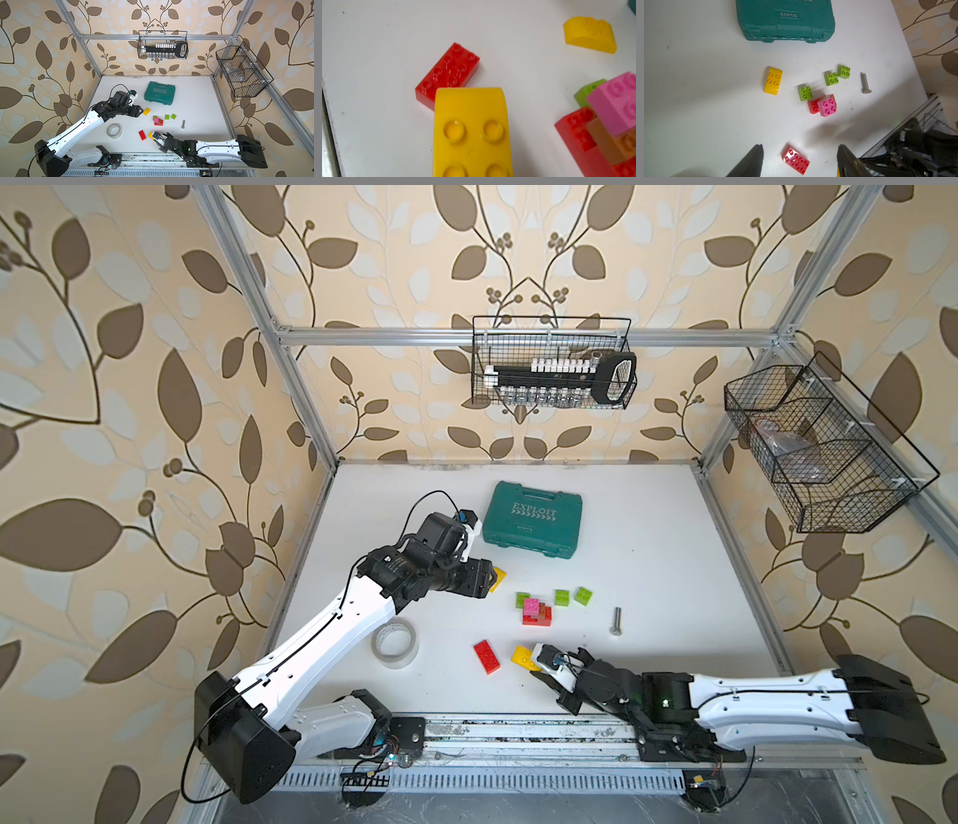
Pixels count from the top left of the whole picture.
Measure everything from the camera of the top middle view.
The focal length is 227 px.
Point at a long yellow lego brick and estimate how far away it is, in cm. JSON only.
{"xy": [473, 154], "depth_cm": 9.0}
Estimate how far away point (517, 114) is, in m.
0.222
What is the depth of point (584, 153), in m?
0.194
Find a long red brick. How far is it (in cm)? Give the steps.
Pixel: (448, 75)
Endpoints: (425, 105), (470, 52)
Apparent size = √((470 - 425)² + (105 - 52)²) = 70 px
True size ≈ 6.5 cm
Distance = focal length · true size / apparent size = 227 · 6.5 / 70 = 21.1 cm
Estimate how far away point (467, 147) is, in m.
0.090
